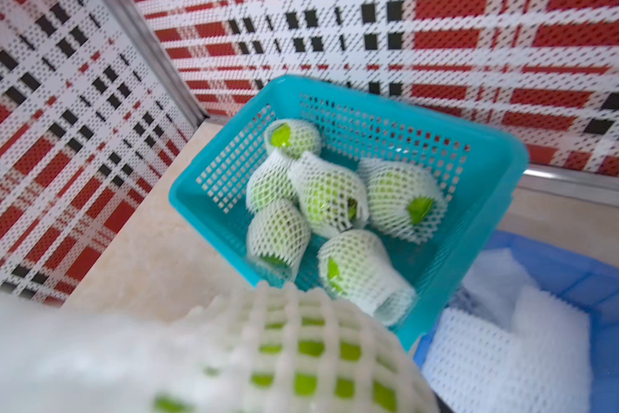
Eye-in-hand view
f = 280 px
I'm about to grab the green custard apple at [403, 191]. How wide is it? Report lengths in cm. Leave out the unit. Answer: 9.1
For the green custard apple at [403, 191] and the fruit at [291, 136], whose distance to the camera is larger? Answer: fruit
